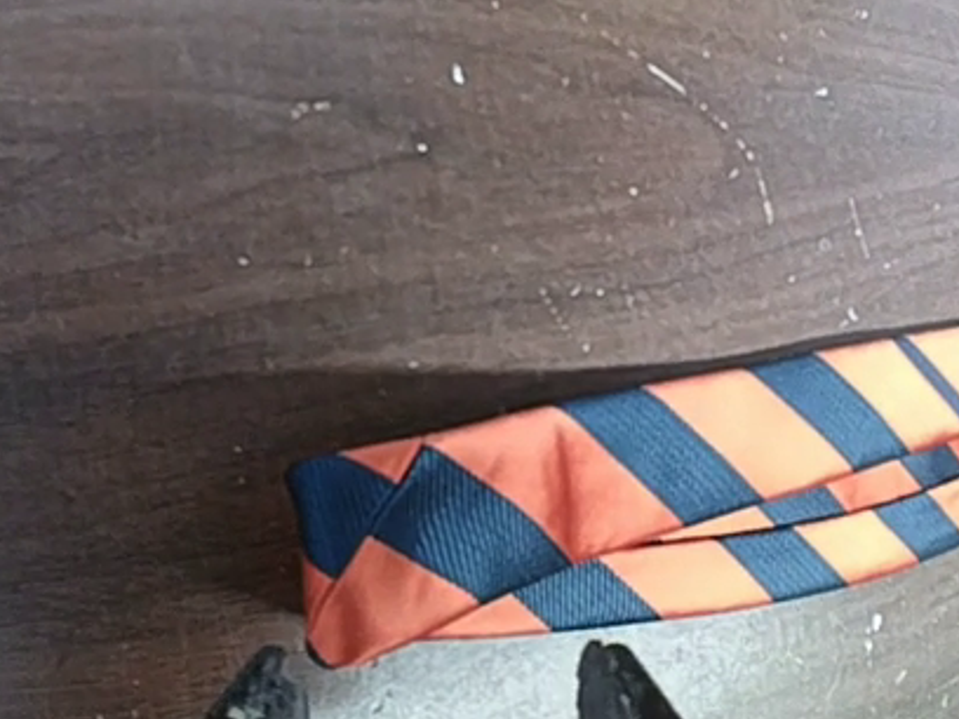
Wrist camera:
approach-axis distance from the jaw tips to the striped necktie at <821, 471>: 86 mm
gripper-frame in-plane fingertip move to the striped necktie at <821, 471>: 99 mm to the right, 37 mm down
